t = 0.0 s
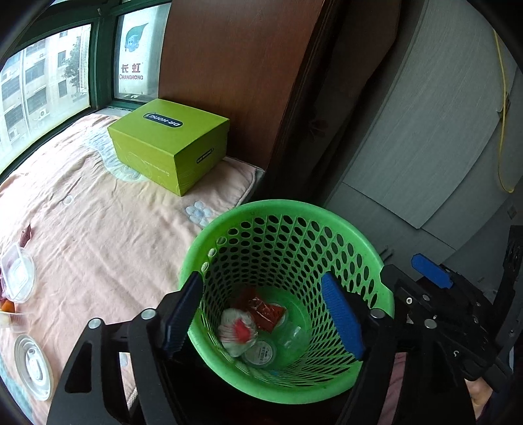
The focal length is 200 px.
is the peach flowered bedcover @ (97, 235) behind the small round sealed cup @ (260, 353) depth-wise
No
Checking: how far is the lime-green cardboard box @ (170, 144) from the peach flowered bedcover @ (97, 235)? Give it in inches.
7.1 inches
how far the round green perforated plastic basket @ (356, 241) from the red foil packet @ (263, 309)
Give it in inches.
8.5 inches
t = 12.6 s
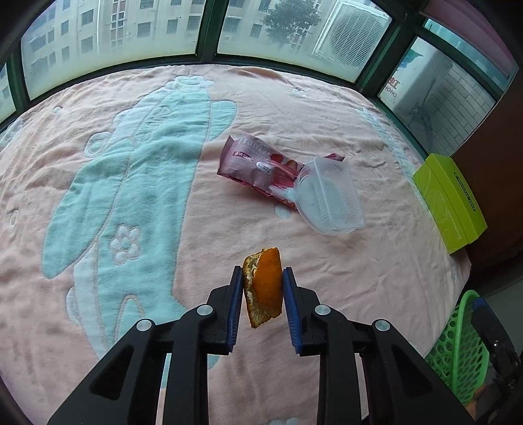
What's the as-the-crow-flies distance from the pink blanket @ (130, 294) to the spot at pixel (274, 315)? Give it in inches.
4.9 inches
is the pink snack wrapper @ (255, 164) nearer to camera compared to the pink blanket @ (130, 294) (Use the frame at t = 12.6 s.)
No
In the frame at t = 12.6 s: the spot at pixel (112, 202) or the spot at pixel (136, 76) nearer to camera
The spot at pixel (112, 202)
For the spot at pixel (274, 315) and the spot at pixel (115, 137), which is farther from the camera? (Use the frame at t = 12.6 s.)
The spot at pixel (115, 137)
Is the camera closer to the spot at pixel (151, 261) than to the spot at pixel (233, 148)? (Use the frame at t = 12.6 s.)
Yes
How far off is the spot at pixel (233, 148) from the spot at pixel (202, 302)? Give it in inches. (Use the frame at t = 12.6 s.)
6.4 inches
